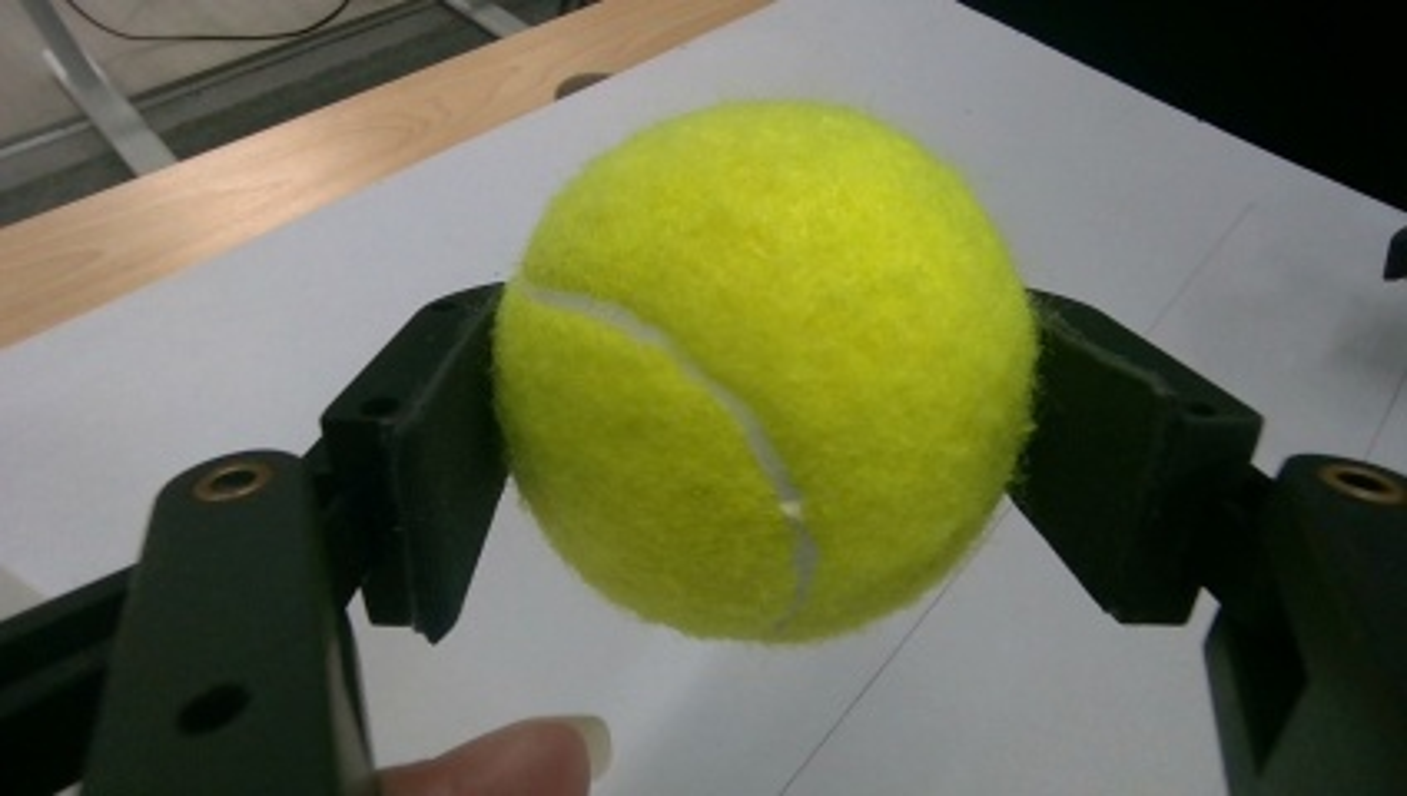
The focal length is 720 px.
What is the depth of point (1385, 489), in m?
0.07
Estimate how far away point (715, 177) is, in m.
0.08
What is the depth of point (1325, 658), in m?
0.06
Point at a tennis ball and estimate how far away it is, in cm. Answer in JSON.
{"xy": [764, 333], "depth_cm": 7.4}
